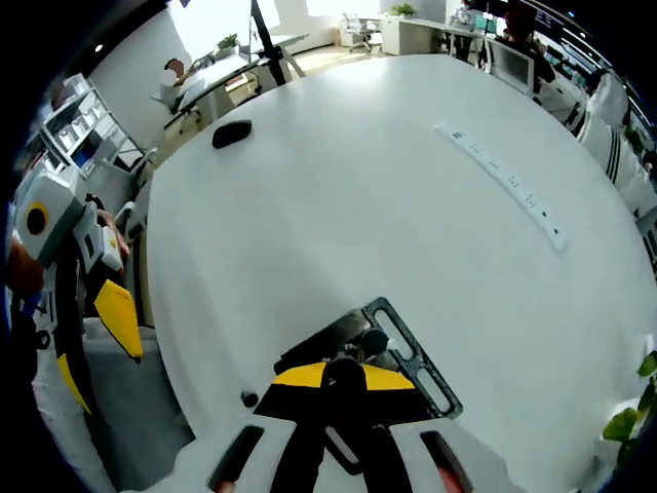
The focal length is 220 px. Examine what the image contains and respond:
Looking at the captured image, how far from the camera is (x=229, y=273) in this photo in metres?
0.256

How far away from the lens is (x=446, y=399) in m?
0.169

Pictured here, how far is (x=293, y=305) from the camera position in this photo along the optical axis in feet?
0.753

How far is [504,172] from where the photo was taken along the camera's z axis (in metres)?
0.259

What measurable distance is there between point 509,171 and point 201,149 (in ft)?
2.097

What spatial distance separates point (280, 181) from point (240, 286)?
0.162 m

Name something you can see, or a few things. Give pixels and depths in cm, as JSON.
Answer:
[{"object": "dark stopper", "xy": [375, 341], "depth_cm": 14.4}]

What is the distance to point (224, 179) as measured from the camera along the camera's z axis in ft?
1.073

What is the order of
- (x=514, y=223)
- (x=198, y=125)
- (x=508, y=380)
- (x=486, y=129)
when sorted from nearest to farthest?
(x=508, y=380) → (x=514, y=223) → (x=486, y=129) → (x=198, y=125)

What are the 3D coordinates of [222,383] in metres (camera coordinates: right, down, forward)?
(-0.139, 0.143, 0.205)

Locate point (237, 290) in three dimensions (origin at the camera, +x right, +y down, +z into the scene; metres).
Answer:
(-0.124, 0.032, 0.246)

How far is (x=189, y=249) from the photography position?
0.928ft

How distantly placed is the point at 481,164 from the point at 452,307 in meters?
0.240

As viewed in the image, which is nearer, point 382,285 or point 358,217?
point 382,285

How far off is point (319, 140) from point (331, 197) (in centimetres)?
13.4

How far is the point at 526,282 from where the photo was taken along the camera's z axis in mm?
197

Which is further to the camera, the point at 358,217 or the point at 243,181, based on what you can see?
the point at 243,181

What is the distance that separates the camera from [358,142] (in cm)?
31.0
